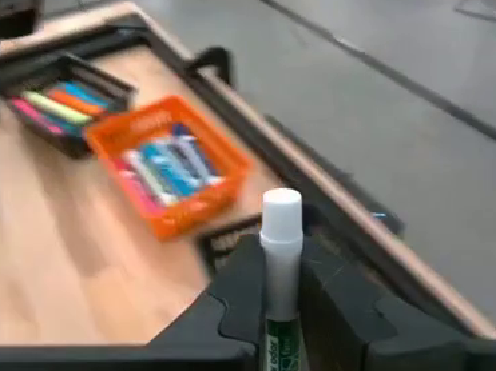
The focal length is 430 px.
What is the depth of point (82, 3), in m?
2.758
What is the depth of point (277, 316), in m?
0.096
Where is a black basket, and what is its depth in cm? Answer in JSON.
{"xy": [71, 68], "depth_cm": 58.8}
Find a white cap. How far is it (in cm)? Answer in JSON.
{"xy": [282, 235], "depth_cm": 9.5}
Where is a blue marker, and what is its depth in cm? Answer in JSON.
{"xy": [154, 156], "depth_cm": 47.3}
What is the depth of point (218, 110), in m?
0.540
